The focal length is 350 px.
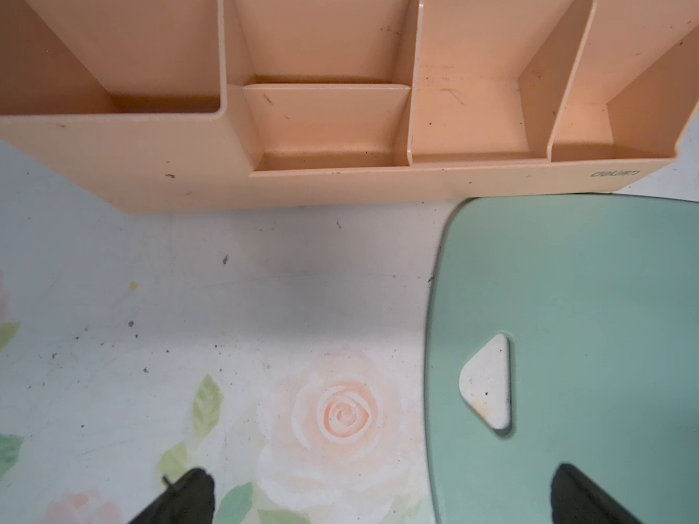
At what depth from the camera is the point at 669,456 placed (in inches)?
8.08

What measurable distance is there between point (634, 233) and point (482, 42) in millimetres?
168

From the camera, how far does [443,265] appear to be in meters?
0.221

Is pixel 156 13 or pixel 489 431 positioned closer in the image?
pixel 156 13

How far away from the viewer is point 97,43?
174 mm

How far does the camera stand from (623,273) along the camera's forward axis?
0.224 meters

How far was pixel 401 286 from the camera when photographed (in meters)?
0.219

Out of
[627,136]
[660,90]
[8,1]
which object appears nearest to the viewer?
[8,1]

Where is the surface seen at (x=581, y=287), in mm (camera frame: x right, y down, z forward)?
(158, 16, 222)

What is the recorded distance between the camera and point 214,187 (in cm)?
18.7

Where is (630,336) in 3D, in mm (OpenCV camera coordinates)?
(190, 47, 217)

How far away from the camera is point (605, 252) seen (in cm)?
22.6

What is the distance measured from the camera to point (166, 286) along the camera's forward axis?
0.214m

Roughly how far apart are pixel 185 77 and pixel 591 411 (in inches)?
11.87

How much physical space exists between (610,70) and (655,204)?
10.0 centimetres

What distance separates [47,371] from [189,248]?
9.3 centimetres

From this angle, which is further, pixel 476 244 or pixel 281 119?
pixel 476 244

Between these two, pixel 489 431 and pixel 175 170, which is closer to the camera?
pixel 175 170

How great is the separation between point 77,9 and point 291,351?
6.89 inches

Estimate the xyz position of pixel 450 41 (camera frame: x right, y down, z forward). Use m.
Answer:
(0.054, -0.109, 0.179)

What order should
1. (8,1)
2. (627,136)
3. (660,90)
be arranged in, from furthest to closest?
1. (627,136)
2. (660,90)
3. (8,1)

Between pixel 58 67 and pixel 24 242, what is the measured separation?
3.88 inches

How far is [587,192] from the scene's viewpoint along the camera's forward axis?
9.20 inches
